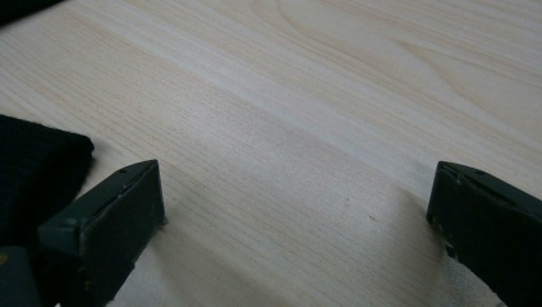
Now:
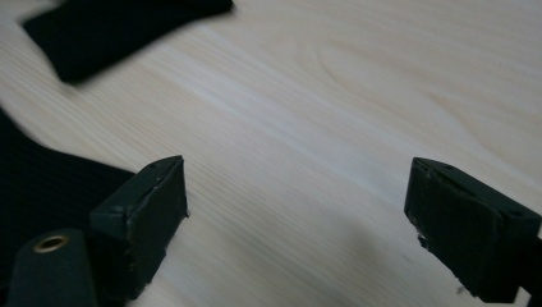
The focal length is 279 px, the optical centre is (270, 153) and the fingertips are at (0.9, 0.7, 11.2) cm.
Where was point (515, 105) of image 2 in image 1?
[493, 52]
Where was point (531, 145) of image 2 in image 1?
[512, 92]
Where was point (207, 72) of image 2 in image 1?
[148, 19]
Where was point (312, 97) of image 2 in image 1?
[269, 46]
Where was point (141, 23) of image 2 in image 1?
out of view
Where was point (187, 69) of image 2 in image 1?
[124, 16]
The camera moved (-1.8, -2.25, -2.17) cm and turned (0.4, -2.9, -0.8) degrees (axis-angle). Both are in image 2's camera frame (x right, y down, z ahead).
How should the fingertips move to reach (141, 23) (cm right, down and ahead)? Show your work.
In image 1: out of view, so can't triangulate
Depth ≈ 18.9 cm
Right of the camera = (x - centre x) * depth / focal length = (141 - 270) * 18.9 / 279 = -8.7 cm
Down from the camera = (y - centre y) * depth / focal length = (23 - 153) * 18.9 / 279 = -8.8 cm
Offset = (right, down, depth) - fingertips = (-8.7, -8.8, 18.9) - (0.9, 0.7, 11.2) = (-9.6, -9.5, 7.7) cm
Between the fingers? no
